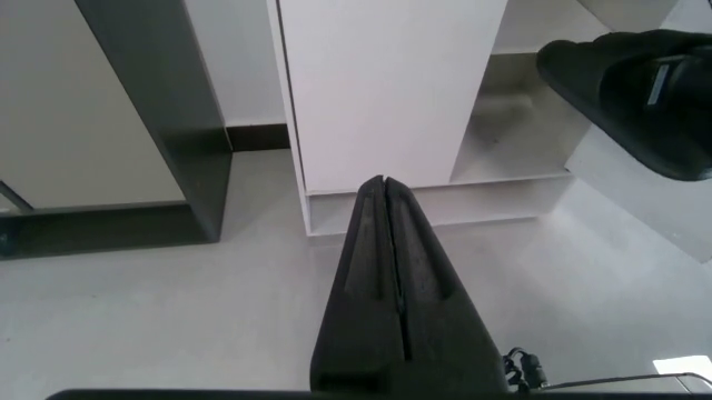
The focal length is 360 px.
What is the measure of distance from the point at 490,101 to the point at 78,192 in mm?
736

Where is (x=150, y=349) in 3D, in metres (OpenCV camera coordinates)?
(-0.318, 0.225, 0.558)

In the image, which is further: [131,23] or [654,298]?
[654,298]

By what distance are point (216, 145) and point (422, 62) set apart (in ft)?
1.500

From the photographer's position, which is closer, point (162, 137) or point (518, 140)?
point (162, 137)

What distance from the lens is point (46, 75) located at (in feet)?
1.266

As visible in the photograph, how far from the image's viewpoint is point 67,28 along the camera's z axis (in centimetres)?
35.3

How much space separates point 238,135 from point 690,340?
36.25 inches

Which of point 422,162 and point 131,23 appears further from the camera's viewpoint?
point 422,162

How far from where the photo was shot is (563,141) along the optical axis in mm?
631

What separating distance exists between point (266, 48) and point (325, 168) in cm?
28.0

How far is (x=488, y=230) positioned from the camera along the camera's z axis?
2.353 ft

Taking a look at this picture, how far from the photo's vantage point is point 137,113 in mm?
438

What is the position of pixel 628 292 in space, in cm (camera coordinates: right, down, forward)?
(49.7, 16.0, 65.0)

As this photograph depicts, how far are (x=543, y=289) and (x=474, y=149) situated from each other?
0.927ft

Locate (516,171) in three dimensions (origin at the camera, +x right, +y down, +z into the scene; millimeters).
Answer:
(282, -59, 628)

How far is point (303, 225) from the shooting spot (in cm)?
71.0

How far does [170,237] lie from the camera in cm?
66.0

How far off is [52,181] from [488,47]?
0.608 metres

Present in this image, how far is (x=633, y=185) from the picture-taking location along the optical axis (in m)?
0.546

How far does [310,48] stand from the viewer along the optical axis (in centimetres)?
39.9
